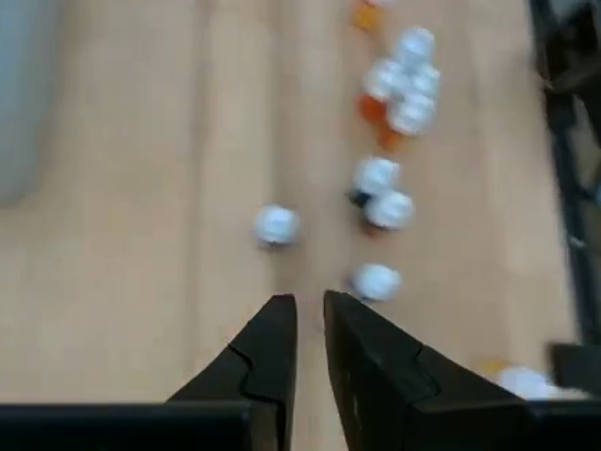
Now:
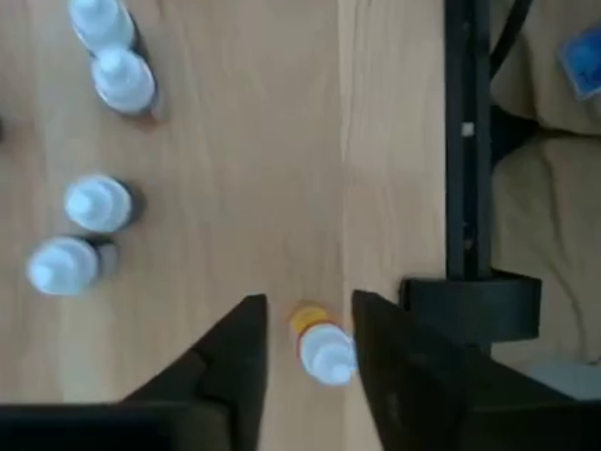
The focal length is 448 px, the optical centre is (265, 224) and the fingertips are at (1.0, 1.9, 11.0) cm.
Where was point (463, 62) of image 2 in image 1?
[567, 198]
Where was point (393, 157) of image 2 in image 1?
[534, 260]
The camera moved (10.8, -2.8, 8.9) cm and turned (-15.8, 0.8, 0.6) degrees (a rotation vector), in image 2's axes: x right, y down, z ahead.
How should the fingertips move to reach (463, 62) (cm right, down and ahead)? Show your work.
In image 1: (567, 198)
Lens distortion: small
With the camera's turn undone = (567, 198) rotated by (15.8, -0.8, -0.6) degrees = (574, 66)
Disparity in x = 574 − 463 = 111 px
Pixels from centre = 574 − 265 = 309 px
Depth = (focal length × move right − pixels from centre × move ahead) / disparity = (448 × 10.8 − 309 × 8.9) / 111 = (4838.4 − 2750.1) / 111 = 2088.3 / 111 = 18.8 cm
Right of the camera = (x − centre x) × depth / focal length = (463 − 265) × 18.8 / 448 = 8.3 cm
Down from the camera = (y − centre y) × depth / focal length = (62 − 224) × 18.8 / 448 = -6.8 cm
From the fingertips = (right, down, depth) − fingertips = (8.3, -6.8, 18.8) − (1.0, 1.9, 11.0) = (7.3, -8.7, 7.8) cm
Between the fingers? no
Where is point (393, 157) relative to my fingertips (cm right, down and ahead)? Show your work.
In image 1: (534, 260)
Lens distortion: small
With the camera's turn undone = (534, 260) rotated by (15.8, -0.8, -0.6) degrees = (530, 133)
Disparity in x = 530 − 393 = 137 px
Pixels from centre = 530 − 265 = 265 px
Depth = (focal length × move right − pixels from centre × move ahead) / disparity = (448 × 10.8 − 265 × 8.9) / 137 = (4838.4 − 2358.5) / 137 = 2479.9 / 137 = 18.1 cm
Right of the camera = (x − centre x) × depth / focal length = (393 − 265) × 18.1 / 448 = 5.2 cm
Down from the camera = (y − centre y) × depth / focal length = (157 − 224) × 18.1 / 448 = -2.7 cm
From the fingertips = (right, down, depth) − fingertips = (5.2, -2.7, 18.1) − (1.0, 1.9, 11.0) = (4.2, -4.6, 7.1) cm
Between the fingers? no
